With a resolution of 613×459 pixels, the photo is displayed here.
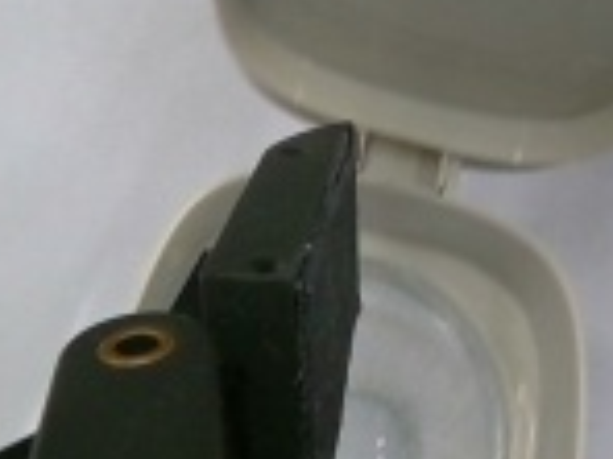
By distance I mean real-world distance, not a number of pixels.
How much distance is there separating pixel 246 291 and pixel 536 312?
0.305 feet

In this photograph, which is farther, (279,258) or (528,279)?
(528,279)

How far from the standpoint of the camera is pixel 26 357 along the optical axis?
0.788ft

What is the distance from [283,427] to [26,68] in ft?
0.72

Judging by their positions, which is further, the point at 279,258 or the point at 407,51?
the point at 407,51

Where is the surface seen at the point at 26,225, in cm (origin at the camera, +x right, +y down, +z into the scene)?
(-7.4, -0.2, 25.5)

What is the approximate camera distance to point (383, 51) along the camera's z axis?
148 millimetres

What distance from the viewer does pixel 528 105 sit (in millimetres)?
152

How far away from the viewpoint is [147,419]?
6.9 centimetres

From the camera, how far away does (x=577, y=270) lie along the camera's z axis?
267mm

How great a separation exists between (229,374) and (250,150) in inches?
7.70

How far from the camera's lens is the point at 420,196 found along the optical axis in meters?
0.16

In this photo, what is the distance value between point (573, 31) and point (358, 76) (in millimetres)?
38

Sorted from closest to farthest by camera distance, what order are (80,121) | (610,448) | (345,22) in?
1. (345,22)
2. (610,448)
3. (80,121)

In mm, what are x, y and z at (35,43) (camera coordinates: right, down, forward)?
(-79, -56, 279)

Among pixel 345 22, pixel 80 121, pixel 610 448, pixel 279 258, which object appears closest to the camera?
pixel 279 258

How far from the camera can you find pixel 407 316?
0.543 feet

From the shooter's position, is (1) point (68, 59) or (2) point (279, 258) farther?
(1) point (68, 59)

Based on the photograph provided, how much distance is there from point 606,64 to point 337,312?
0.07m

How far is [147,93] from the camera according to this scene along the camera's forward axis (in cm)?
27.6

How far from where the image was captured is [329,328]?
8.9 cm

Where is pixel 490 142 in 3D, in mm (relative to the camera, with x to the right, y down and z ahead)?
(33, -16, 157)

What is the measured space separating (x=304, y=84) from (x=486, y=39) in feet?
0.10
